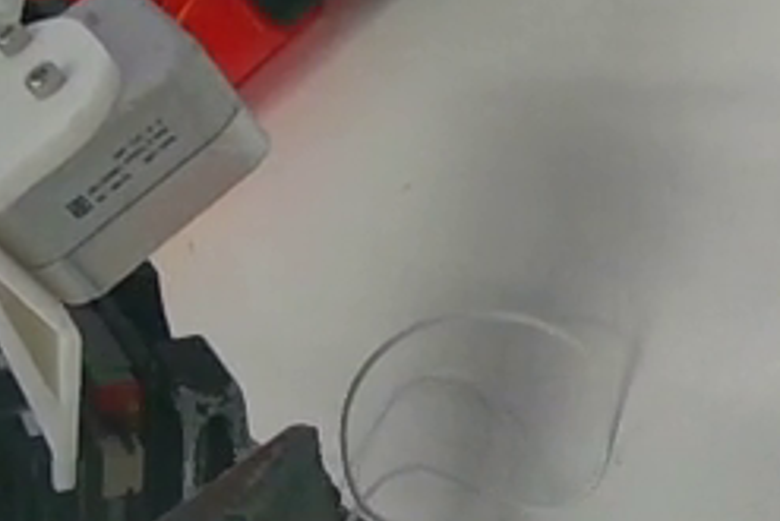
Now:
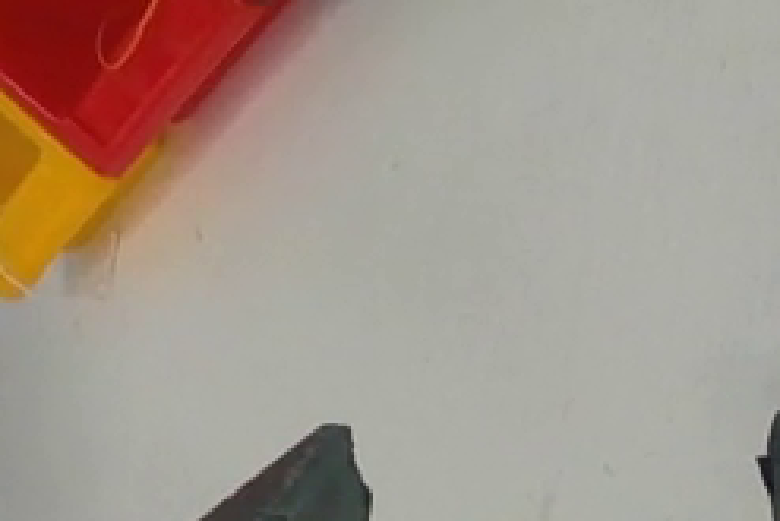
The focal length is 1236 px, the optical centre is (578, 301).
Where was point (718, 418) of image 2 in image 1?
[725, 412]
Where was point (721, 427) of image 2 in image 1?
[728, 420]
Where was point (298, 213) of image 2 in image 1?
[302, 229]
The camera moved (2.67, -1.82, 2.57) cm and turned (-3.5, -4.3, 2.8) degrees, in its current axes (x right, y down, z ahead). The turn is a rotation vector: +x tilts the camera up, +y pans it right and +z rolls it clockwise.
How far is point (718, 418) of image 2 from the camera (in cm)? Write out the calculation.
Match in image 1: (725, 412)
Lens distortion: small
Corrected for the turn = (725, 412) rotated by (3.5, 4.3, -2.8) degrees = (823, 327)
Parallax in x = 823 - 718 = 105 px
Pixels from centre = 823 - 578 = 245 px
Depth = (focal length * move right - pixels from centre * move ahead) / parallax = (1236 * 2.67 - 245 * 2.57) / 105 = (3300.12 - 629.65) / 105 = 2670.47 / 105 = 25.4 cm
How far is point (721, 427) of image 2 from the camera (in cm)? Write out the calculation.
Match in image 1: (728, 420)
Lens distortion: small
Corrected for the turn = (728, 420) rotated by (3.5, 4.3, -2.8) degrees = (826, 335)
Parallax in x = 826 - 721 = 105 px
Pixels from centre = 826 - 578 = 248 px
Depth = (focal length * move right - pixels from centre * move ahead) / parallax = (1236 * 2.67 - 248 * 2.57) / 105 = (3300.12 - 637.36) / 105 = 2662.76 / 105 = 25.4 cm
